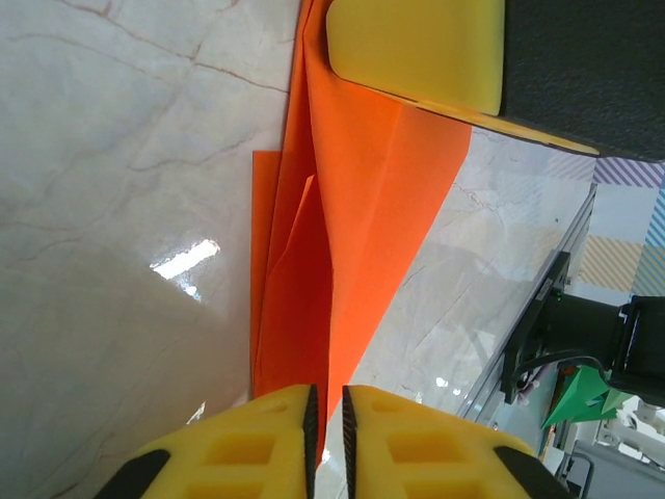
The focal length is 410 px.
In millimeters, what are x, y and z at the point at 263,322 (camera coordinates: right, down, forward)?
(-15, 17, 97)

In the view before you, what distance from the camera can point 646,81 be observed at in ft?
0.23

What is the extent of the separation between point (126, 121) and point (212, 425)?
0.05m

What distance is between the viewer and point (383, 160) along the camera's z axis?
12.2 centimetres

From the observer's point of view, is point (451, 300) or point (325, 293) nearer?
point (325, 293)

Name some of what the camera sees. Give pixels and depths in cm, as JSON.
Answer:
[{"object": "paper", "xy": [353, 208], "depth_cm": 11.5}]

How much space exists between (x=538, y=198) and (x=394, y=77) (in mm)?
271

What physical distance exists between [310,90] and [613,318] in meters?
0.39

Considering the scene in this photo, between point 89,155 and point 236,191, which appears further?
point 236,191

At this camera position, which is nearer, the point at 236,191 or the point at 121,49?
the point at 121,49

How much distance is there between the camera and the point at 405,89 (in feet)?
0.26

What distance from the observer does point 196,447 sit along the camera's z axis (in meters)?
0.06

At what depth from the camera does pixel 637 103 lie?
0.231ft

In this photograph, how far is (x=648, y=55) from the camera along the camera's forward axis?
0.223 ft

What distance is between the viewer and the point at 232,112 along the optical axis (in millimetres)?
78

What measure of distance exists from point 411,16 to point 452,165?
9.8 cm

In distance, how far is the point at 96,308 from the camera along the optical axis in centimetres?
6.6

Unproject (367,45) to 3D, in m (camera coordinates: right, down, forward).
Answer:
(0.008, -0.042, 0.082)
